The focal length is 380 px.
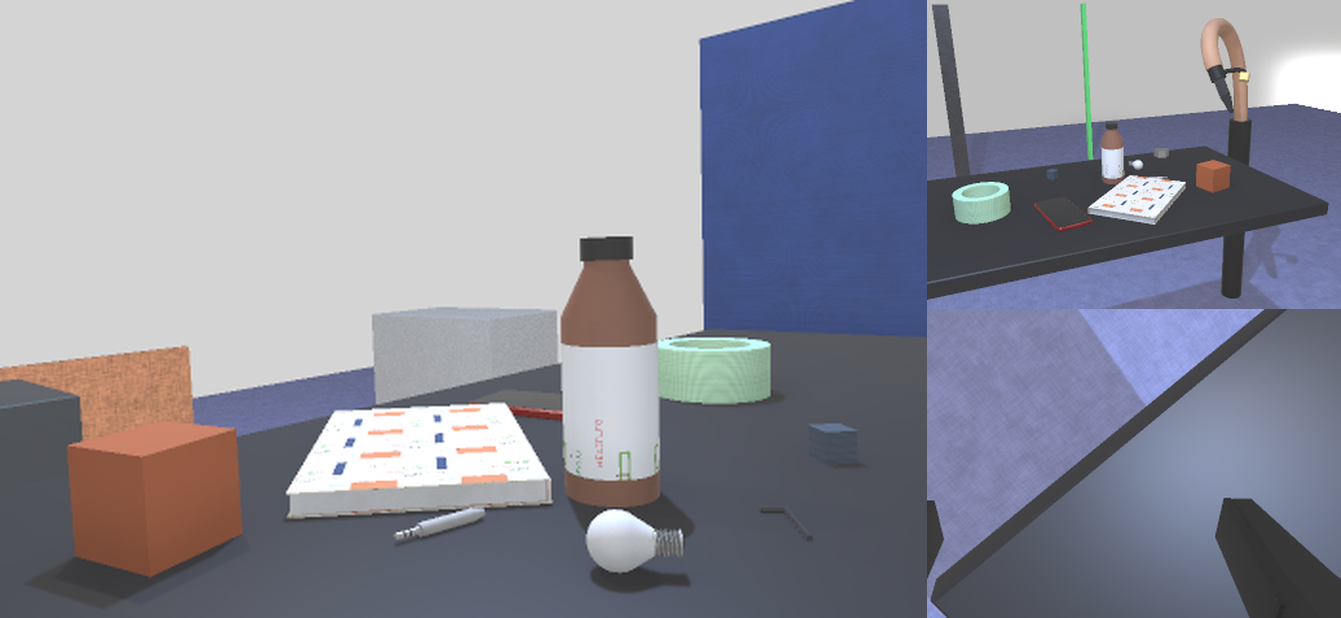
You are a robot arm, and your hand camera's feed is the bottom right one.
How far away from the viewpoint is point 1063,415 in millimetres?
977

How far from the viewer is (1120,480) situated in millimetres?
231

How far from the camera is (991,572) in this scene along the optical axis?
0.21 metres

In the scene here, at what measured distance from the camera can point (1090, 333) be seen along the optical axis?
0.96 meters

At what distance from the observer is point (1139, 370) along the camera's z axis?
40.66 inches

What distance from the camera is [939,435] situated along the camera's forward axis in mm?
871

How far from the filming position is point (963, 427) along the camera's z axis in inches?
34.98
